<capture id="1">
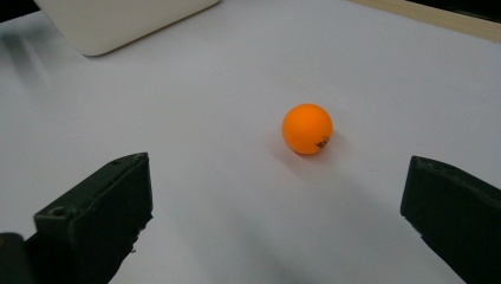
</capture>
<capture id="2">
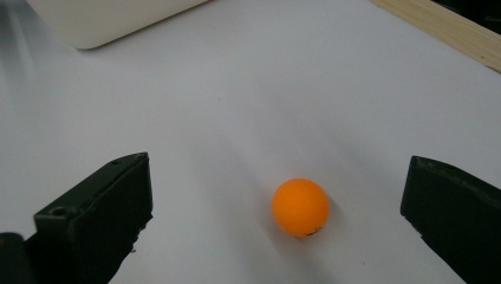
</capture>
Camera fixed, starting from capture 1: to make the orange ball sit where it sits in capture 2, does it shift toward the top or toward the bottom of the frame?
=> Toward the bottom
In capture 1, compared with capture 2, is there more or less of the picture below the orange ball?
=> More
